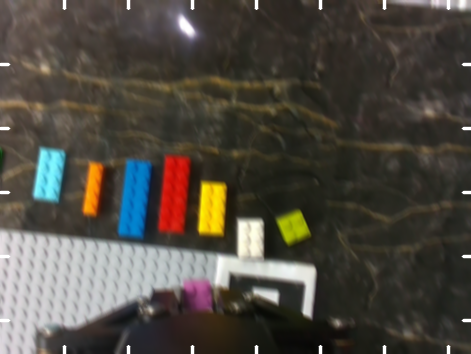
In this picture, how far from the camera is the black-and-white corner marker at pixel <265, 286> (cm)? 28.9 centimeters
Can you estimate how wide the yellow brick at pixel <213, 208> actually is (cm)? 1.7 centimeters
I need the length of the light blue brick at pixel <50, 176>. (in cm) 3.3 centimeters
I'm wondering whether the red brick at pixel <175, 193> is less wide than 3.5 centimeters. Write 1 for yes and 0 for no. 1
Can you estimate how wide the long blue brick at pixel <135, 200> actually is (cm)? 1.6 centimeters
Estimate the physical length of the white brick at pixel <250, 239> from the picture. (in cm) 2.5 centimeters
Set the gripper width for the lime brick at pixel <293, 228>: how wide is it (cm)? 1.8 centimeters
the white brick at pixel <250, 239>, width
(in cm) 1.6 centimeters
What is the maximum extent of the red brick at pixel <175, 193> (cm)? 4.9 centimeters
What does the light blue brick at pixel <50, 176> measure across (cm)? 1.7 centimeters
